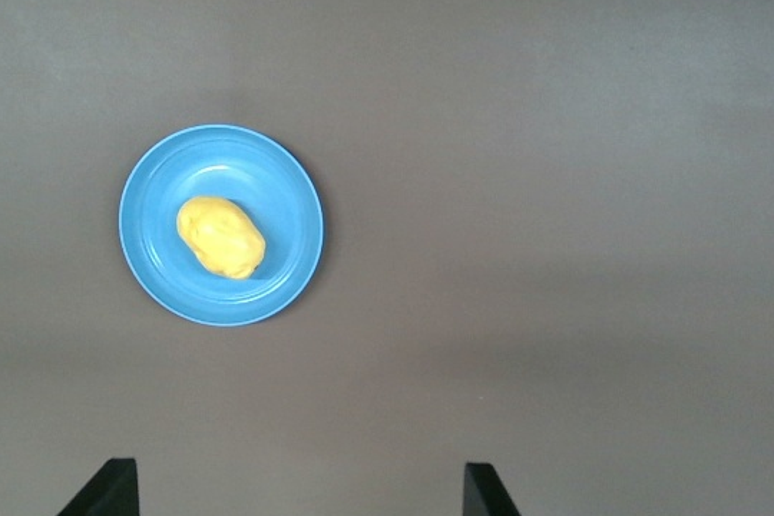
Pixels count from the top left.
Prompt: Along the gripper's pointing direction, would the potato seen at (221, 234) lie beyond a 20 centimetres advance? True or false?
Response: true

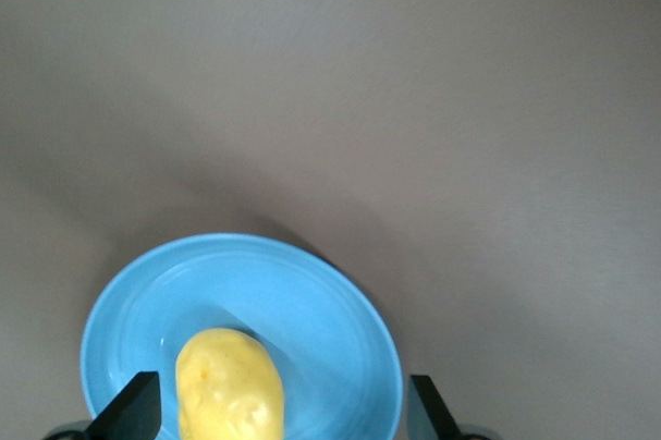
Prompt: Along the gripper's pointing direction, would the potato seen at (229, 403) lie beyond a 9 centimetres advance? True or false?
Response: false

